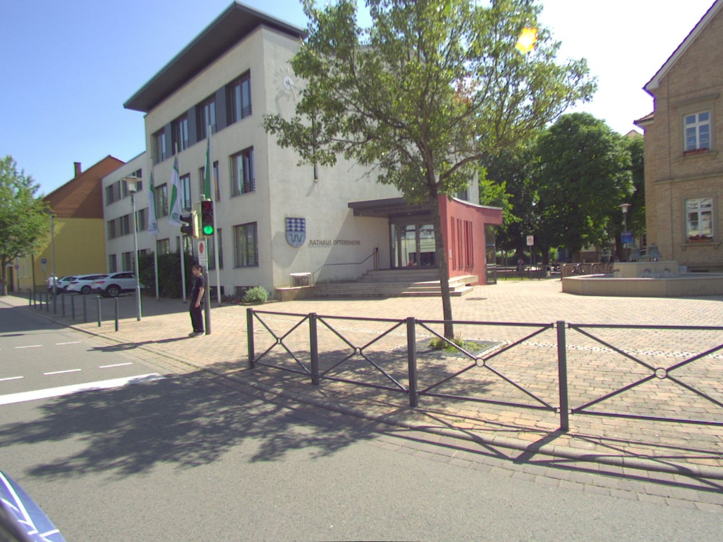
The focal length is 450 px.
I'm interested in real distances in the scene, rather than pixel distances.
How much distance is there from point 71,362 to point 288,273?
1184 cm

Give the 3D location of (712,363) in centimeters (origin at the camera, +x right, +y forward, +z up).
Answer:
(482, 609, -124)

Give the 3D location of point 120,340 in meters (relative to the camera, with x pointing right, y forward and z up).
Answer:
(-5.67, 10.74, -1.59)

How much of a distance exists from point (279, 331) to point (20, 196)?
39.8 meters

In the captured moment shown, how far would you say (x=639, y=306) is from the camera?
12.2m

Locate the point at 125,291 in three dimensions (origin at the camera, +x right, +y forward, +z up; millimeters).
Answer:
(-15084, 29247, -1249)

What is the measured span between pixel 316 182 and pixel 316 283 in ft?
14.8

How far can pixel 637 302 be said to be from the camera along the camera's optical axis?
42.2 ft

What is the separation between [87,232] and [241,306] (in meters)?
35.8

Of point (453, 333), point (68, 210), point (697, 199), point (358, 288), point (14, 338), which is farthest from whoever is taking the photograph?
point (68, 210)

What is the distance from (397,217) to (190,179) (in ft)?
37.0

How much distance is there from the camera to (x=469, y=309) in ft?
44.7

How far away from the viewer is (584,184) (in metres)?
36.1

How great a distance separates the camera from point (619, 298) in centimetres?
1444

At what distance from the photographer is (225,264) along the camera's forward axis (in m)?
21.9

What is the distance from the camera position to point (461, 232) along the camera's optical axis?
23.4m

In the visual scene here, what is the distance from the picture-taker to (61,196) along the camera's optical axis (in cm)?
4396

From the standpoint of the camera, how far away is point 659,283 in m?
15.0

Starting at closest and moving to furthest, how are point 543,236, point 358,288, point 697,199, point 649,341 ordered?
point 649,341 → point 358,288 → point 697,199 → point 543,236

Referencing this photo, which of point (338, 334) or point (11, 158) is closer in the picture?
point (338, 334)

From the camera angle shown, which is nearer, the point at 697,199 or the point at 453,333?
the point at 453,333

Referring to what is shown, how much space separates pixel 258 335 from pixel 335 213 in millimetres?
11724

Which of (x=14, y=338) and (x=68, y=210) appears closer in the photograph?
(x=14, y=338)
